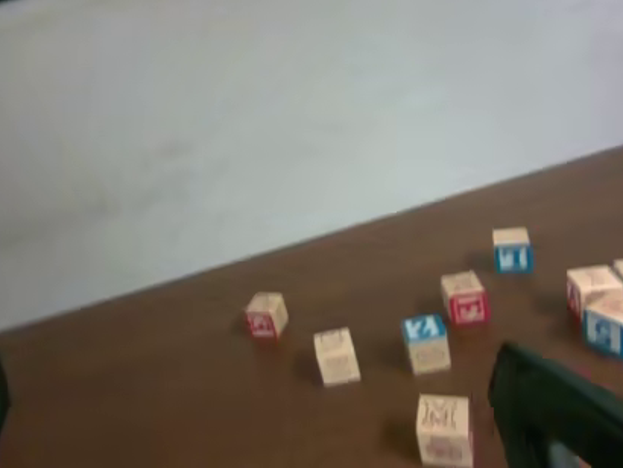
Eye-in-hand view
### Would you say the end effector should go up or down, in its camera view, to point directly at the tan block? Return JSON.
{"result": "down"}

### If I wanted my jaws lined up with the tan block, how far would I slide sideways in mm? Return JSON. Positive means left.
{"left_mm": -119}

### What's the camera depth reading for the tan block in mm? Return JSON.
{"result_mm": 301}

